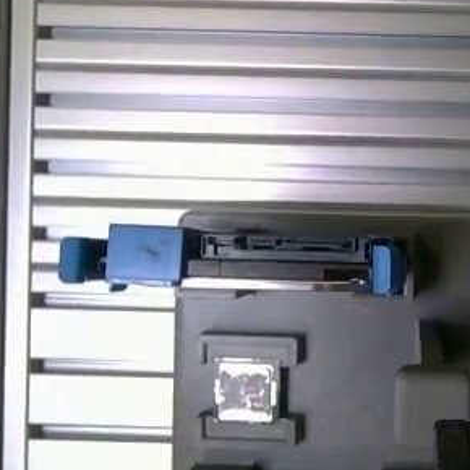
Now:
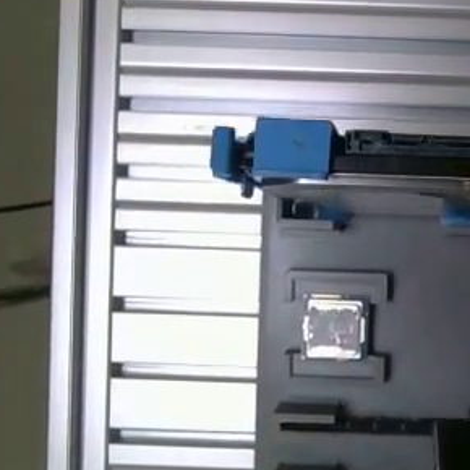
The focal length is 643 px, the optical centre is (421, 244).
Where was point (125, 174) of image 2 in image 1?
[42, 236]
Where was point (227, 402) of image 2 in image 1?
[144, 462]
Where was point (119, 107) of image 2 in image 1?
[35, 171]
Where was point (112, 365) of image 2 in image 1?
[30, 426]
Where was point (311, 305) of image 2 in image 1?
[222, 369]
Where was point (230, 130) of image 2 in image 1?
[79, 239]
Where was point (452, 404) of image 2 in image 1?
[367, 464]
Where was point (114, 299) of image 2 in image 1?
[31, 360]
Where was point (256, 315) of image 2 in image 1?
[172, 375]
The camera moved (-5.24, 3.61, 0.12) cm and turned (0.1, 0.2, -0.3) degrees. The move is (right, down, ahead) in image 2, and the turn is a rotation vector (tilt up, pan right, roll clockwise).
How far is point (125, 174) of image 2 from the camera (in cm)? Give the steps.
Match in image 1: (42, 236)
Lens distortion: small
With the camera's turn undone = (42, 236) rotated by (-0.1, -0.2, 0.3) degrees = (39, 235)
Parallax in x = 39 - 125 = -86 px
Pixels from centre = 39 - 421 = -382 px
Depth = (focal length * move right - pixels from centre * move ahead) / parallax = (643 * (-5.24) - (-382) * 0.12) / (-86) = (-3369.32 - (-45.84)) / (-86) = -3323.48 / (-86) = 38.6 cm
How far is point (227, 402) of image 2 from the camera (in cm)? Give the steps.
Match in image 1: (144, 462)
Lens distortion: small
With the camera's turn undone = (144, 462) rotated by (-0.1, -0.2, 0.3) degrees = (140, 462)
Parallax in x = 140 - 227 = -87 px
Pixels from centre = 140 - 421 = -281 px
Depth = (focal length * move right - pixels from centre * move ahead) / parallax = (643 * (-5.24) - (-281) * 0.12) / (-87) = (-3369.32 - (-33.72)) / (-87) = -3335.6 / (-87) = 38.3 cm
